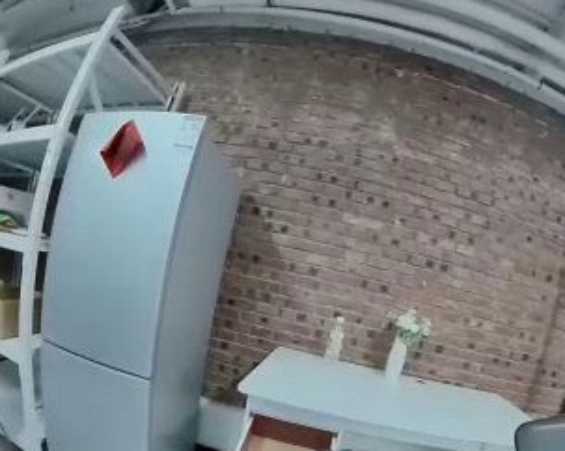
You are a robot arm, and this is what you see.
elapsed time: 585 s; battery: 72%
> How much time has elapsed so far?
585 seconds
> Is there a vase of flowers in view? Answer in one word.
Yes
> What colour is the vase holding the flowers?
The vase is white.
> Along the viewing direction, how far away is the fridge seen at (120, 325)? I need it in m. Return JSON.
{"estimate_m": 0.81}
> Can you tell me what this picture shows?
A tall silvery fridge with a red decoration on its door stands between white shelving and a pale table with an open drawer, in front of a brick wall.
